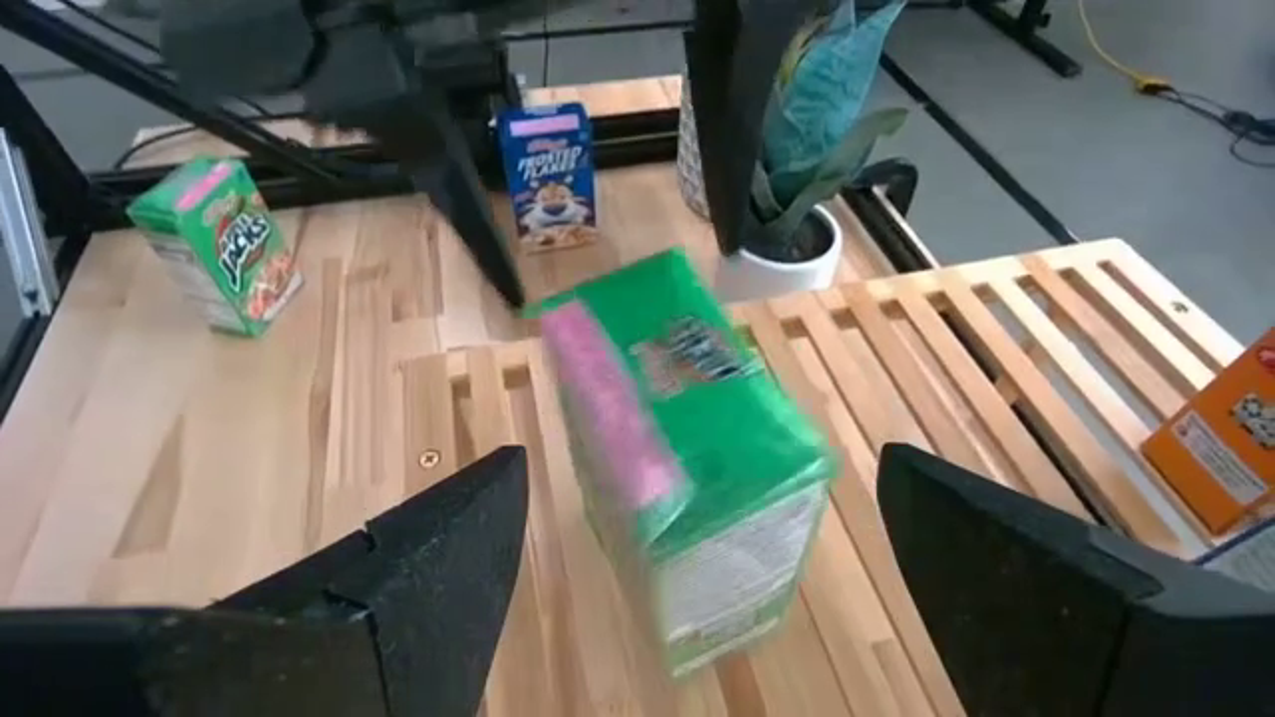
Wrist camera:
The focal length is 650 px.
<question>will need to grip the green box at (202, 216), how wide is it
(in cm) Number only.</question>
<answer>8.3</answer>
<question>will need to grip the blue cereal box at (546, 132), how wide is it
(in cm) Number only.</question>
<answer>7.1</answer>
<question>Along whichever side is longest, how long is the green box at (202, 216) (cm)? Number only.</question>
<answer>13.0</answer>
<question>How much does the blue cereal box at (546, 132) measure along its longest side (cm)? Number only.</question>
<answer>12.8</answer>
